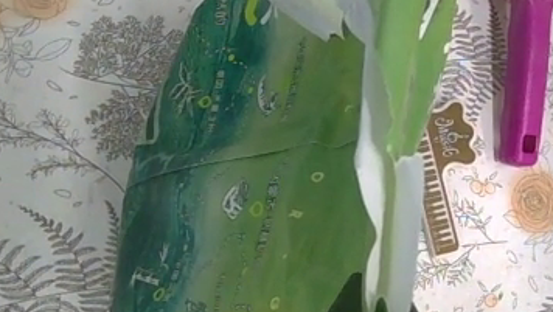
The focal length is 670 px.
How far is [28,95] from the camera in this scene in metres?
0.390

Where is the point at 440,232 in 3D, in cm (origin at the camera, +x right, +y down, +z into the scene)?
(10.6, 4.9, 41.9)

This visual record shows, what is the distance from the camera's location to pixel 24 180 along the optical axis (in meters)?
0.382

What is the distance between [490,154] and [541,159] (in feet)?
0.135

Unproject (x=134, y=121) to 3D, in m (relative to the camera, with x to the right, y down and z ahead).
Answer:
(-0.078, -0.018, 0.398)

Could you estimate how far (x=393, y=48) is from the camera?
0.114 meters

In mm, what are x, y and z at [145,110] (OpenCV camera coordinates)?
(-72, -25, 400)

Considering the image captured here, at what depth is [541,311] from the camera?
0.433 metres

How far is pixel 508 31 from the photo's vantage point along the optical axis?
1.434 ft

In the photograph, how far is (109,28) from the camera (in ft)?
1.327

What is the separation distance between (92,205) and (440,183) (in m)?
0.212

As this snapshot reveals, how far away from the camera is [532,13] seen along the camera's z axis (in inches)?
16.51

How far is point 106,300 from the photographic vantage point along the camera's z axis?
1.248ft

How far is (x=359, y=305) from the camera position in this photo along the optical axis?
0.395 ft

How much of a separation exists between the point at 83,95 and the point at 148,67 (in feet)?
0.128
